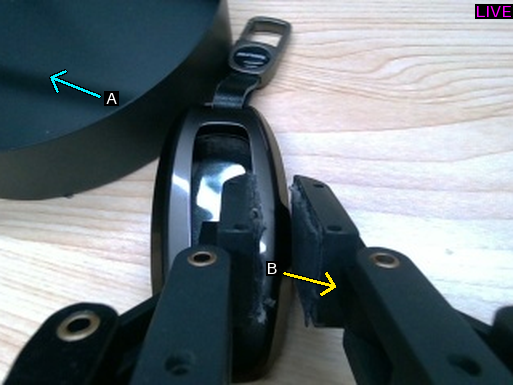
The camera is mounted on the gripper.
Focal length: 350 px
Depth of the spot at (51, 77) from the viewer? 165 mm.
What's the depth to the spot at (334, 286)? 74 mm.
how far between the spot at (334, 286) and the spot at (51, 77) 166 mm.
